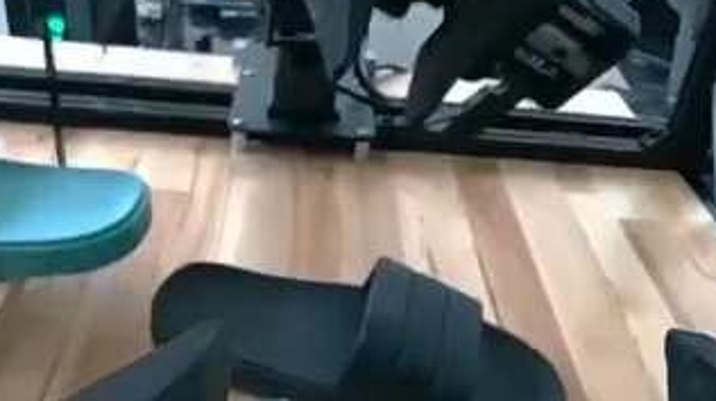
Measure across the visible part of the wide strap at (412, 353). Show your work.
True size ~ 6.6 cm
Edge pixels: (359, 340), (477, 369)
Apparent size = sqrt((477 - 359)**2 + (369 - 340)**2) = 122 px
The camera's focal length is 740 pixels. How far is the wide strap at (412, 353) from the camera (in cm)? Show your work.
Distance = focal length * true size / apparent size = 740 * 6.6 / 122 = 40.0 cm
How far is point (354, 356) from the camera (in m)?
0.377
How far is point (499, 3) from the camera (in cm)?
26.5
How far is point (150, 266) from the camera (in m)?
0.495
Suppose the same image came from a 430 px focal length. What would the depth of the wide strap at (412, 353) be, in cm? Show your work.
Distance = focal length * true size / apparent size = 430 * 6.6 / 122 = 23.3 cm
